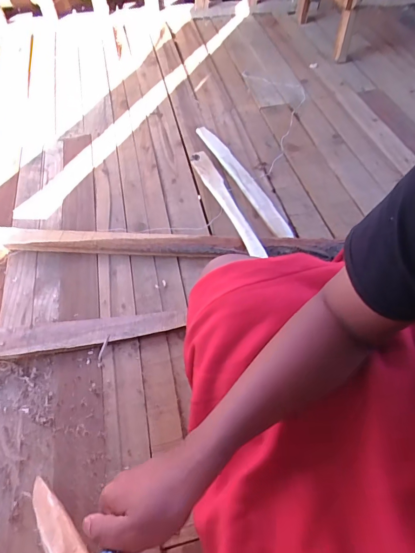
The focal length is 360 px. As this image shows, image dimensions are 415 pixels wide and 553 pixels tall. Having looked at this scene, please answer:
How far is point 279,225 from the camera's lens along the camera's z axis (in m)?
0.834

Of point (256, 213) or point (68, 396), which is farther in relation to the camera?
point (256, 213)

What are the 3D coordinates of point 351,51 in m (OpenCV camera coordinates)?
(0.524, -0.823, 1.299)

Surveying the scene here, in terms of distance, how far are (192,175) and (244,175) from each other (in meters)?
0.136

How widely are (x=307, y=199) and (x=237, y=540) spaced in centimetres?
71.0

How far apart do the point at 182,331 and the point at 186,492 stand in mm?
367

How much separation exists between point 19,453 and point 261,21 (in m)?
1.897

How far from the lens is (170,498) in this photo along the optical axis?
320 millimetres

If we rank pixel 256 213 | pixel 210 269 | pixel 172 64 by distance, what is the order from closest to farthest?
pixel 210 269
pixel 256 213
pixel 172 64

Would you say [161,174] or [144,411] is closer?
[144,411]

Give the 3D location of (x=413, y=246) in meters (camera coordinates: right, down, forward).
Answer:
(0.164, -0.024, 0.282)

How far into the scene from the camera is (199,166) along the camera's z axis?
934 millimetres

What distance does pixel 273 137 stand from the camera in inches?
41.43

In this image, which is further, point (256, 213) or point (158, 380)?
point (256, 213)

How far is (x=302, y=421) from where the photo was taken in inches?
16.77

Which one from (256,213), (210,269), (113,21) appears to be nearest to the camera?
(210,269)

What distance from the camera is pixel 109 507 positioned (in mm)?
326

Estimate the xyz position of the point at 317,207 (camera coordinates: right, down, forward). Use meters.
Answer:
(0.264, -0.167, 0.858)

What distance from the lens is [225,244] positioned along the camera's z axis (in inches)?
29.68

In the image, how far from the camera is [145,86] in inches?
48.29

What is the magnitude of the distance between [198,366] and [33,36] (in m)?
1.608

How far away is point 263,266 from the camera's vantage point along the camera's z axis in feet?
1.749

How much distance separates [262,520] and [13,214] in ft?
2.831
